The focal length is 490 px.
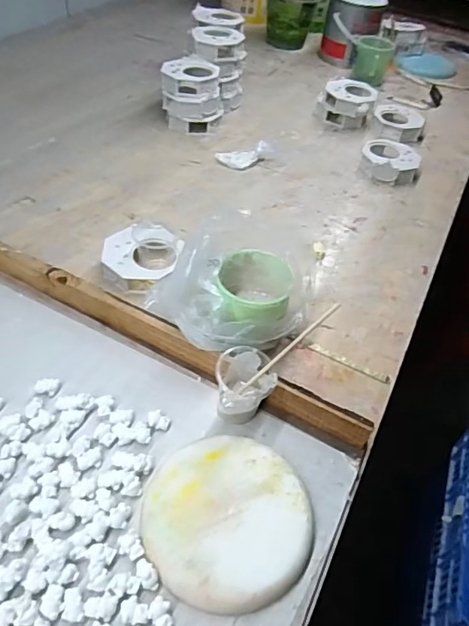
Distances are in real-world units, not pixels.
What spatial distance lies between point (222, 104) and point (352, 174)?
329mm

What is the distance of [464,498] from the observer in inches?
38.43

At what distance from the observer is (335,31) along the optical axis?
1.353m

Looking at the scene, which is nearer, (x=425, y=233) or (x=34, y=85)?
(x=425, y=233)

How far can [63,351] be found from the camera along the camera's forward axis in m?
0.599

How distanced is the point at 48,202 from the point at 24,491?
513 mm

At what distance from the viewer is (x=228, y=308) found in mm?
578

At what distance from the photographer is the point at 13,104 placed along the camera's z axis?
1.071 m

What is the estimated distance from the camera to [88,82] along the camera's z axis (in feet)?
3.791

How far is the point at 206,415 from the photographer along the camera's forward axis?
0.565m

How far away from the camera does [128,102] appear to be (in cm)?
108.6

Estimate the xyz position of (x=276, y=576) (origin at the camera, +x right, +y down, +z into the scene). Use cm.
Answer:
(3.8, 23.9, 44.2)

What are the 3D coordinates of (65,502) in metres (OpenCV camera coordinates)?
(-0.164, 0.183, 0.472)

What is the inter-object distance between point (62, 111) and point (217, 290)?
71.7 cm

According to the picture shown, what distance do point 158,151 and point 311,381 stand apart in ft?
1.897

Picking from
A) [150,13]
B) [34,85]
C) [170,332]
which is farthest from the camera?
[150,13]

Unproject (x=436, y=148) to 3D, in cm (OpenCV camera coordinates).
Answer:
(45.9, -37.4, 110.8)

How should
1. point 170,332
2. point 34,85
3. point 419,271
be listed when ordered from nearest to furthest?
point 170,332 < point 419,271 < point 34,85

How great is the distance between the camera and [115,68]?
1194 mm

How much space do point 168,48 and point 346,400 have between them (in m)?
1.121

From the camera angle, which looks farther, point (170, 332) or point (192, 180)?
point (192, 180)

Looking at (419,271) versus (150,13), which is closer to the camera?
(419,271)

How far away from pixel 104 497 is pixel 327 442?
24.9 centimetres
